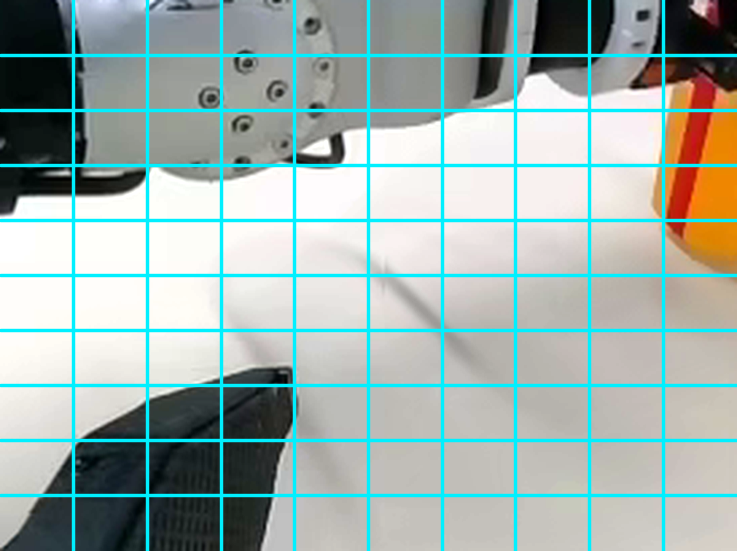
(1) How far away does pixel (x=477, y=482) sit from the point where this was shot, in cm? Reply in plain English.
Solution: The depth is 31.2 cm.
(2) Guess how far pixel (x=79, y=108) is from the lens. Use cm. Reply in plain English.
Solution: The depth is 25.9 cm.
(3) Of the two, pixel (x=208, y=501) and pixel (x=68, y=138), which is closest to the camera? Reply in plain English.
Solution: Should be pixel (x=208, y=501).
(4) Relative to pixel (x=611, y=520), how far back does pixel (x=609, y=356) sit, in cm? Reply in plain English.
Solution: by 6.3 cm
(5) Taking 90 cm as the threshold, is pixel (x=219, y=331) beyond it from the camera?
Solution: Nope
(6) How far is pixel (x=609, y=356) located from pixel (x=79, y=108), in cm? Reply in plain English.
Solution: Around 18.8 cm, point to point.
